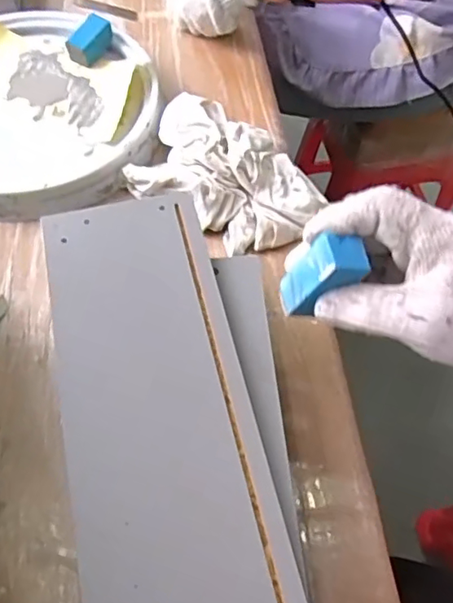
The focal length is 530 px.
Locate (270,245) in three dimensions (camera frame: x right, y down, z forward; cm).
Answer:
(4.3, -5.4, 53.6)

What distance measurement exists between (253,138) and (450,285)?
328mm

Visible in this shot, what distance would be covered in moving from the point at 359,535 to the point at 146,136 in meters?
0.447

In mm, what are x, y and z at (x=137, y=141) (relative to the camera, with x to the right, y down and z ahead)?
(-96, -169, 580)

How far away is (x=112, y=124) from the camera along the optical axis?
0.601 m

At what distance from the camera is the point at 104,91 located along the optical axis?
2.079ft

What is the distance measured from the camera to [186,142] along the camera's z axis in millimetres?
566

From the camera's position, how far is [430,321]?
0.289 metres

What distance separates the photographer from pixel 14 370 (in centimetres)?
46.2

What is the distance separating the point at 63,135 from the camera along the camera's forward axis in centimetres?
59.8

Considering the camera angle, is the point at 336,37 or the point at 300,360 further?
the point at 336,37

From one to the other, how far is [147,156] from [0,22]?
28.8 cm

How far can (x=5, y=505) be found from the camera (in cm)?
39.5

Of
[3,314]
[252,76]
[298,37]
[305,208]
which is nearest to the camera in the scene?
[3,314]

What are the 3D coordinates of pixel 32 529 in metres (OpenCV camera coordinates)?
(-0.150, 0.176, 0.387)

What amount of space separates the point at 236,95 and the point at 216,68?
2.12 inches

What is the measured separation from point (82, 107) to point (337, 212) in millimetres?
425

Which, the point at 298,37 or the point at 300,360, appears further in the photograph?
the point at 298,37

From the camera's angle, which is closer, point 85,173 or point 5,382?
point 5,382

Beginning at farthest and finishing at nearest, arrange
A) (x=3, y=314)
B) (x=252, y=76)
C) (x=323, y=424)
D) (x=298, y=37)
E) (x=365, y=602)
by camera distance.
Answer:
(x=298, y=37), (x=252, y=76), (x=3, y=314), (x=323, y=424), (x=365, y=602)

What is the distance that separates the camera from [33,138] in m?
0.598

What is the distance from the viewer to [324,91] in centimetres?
88.0

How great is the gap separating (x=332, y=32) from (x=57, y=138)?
50.5 centimetres
